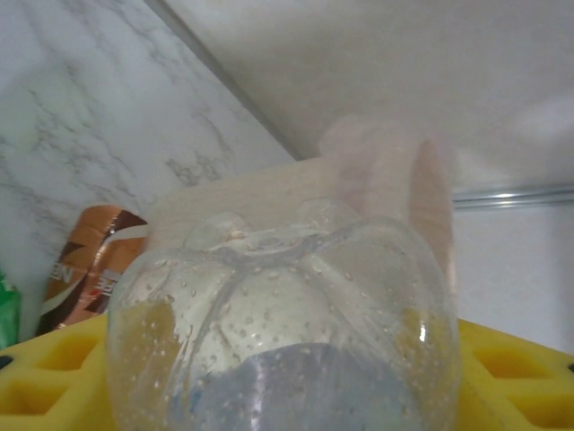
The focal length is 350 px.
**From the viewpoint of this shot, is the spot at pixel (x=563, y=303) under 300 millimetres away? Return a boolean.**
false

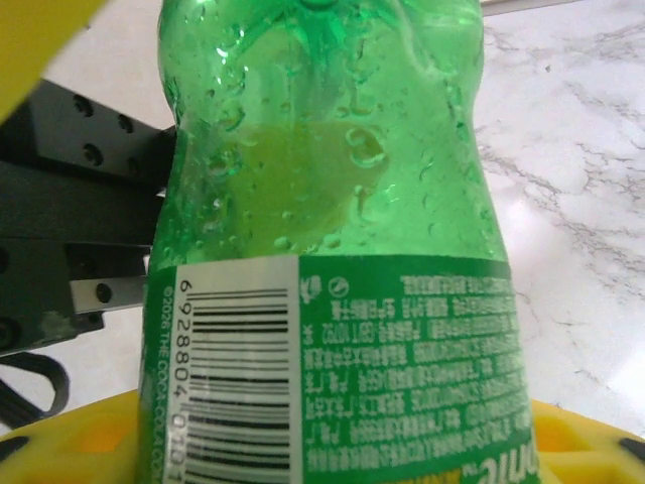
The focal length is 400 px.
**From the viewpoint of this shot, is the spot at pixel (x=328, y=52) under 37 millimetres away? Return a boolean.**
false

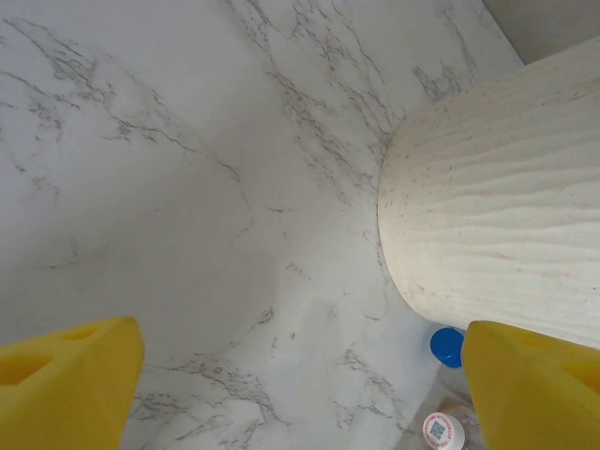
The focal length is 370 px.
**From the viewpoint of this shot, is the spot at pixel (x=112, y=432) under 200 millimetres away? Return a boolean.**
true

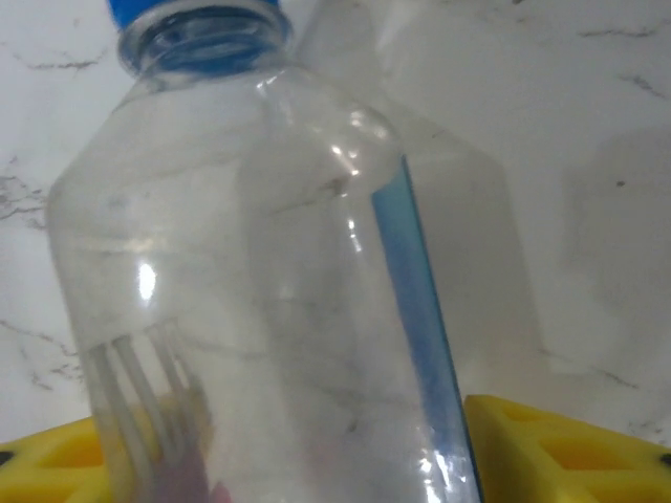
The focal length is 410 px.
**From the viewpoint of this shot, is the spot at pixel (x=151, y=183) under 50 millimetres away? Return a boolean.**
false

